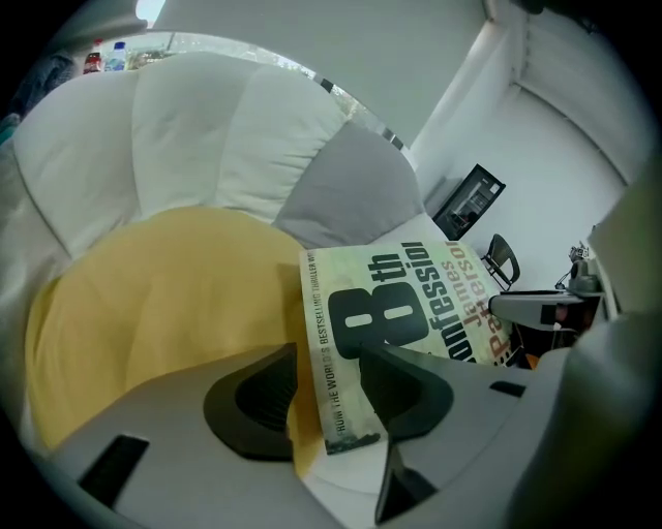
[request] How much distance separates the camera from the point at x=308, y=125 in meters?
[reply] about 0.229m
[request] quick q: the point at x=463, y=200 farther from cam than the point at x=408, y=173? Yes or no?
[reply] yes
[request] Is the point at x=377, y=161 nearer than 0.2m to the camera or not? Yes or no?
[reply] no
